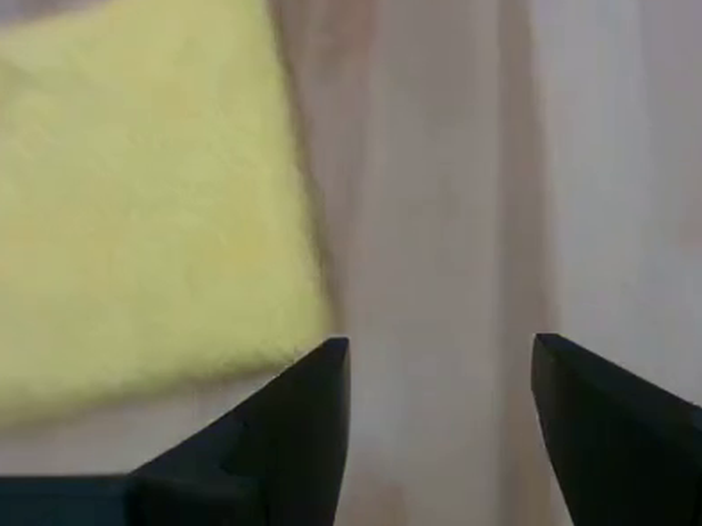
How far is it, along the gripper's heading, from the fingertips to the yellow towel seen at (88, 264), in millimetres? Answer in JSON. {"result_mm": 84}
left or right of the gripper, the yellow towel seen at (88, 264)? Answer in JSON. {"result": "left"}
